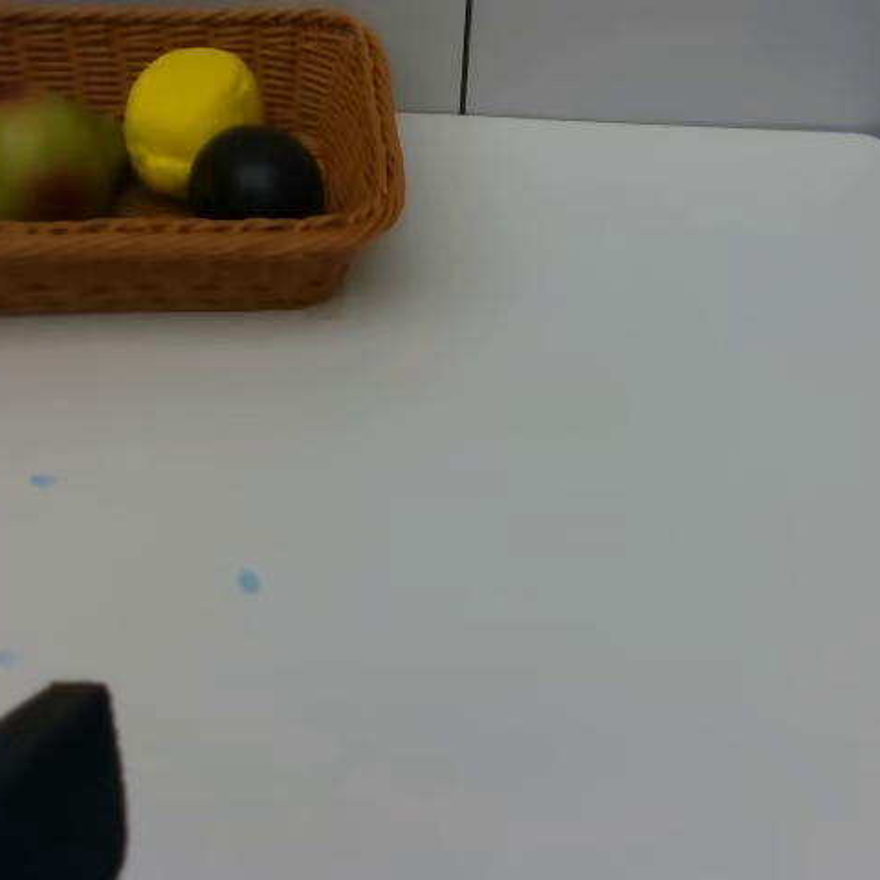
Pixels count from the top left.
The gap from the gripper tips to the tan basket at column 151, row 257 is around 408mm.
